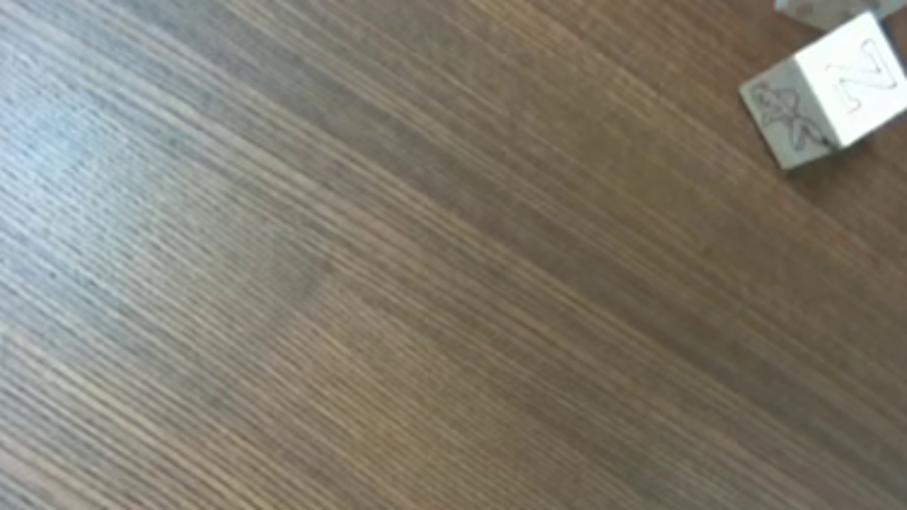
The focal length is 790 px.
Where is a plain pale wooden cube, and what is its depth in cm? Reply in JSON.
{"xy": [828, 93], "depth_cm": 22.5}
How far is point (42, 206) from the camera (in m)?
0.21
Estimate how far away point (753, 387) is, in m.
0.25
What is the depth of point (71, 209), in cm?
21.5
